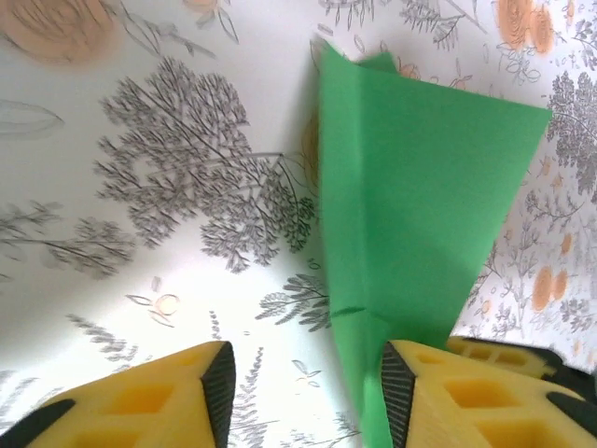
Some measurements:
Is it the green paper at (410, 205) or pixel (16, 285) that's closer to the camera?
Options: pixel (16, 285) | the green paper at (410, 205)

pixel (16, 285)

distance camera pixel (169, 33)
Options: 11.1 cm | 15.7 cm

11.1 cm

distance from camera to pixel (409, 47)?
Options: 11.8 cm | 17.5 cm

17.5 cm

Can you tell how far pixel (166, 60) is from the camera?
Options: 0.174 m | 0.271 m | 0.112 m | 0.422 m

0.112 m

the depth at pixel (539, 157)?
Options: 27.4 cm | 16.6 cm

27.4 cm

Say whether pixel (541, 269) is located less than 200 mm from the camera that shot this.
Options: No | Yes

No

